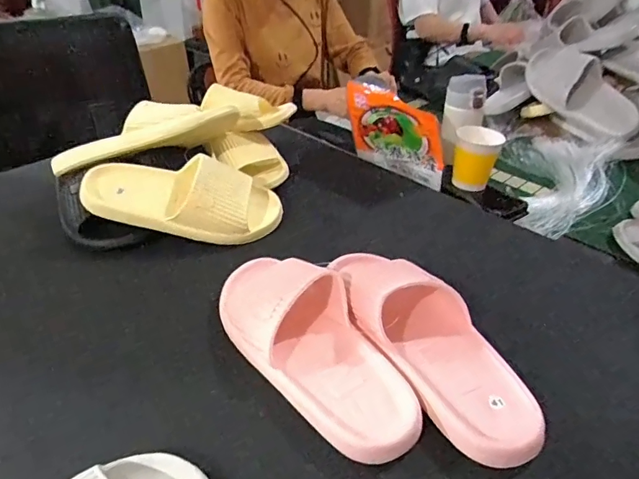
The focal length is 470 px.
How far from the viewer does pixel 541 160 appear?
1.046 m

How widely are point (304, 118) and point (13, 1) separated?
1.896 metres

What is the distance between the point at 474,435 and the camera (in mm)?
366

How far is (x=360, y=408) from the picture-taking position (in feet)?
1.283

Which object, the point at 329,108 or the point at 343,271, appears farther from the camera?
the point at 329,108

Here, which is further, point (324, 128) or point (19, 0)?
point (19, 0)

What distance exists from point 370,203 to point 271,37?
748mm

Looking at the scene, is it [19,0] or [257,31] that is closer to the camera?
[257,31]

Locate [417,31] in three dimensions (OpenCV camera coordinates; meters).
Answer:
(0.429, -0.914, 2.060)

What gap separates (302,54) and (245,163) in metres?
0.661

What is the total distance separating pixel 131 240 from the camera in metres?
0.583

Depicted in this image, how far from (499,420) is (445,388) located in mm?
49

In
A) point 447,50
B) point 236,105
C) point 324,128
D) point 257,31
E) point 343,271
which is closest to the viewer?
point 343,271

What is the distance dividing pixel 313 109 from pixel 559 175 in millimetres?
566

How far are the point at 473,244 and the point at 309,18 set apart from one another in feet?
3.126

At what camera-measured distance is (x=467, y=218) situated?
71.0 centimetres

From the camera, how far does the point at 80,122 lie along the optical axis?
3.927 ft

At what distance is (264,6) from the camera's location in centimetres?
123.7

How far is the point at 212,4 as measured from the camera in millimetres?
1180

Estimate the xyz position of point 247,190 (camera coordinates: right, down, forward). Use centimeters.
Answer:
(-9.5, -6.5, 61.9)

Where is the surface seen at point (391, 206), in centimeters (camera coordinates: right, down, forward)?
(11.5, -5.2, 74.4)

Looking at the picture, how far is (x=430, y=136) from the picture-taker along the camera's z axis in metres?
0.694

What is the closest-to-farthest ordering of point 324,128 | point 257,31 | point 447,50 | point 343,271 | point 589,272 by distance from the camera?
point 343,271 < point 589,272 < point 324,128 < point 257,31 < point 447,50
